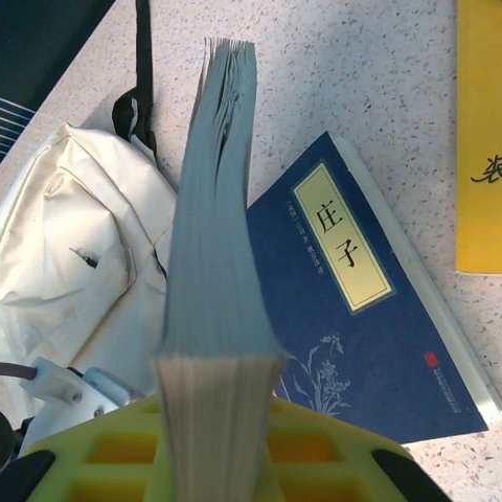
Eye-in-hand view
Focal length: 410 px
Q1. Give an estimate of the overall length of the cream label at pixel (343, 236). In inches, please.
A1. 3.6in

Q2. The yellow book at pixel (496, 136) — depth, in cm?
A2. 21.9cm

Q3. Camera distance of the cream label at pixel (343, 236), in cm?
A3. 25.4cm

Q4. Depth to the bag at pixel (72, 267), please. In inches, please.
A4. 17.9in

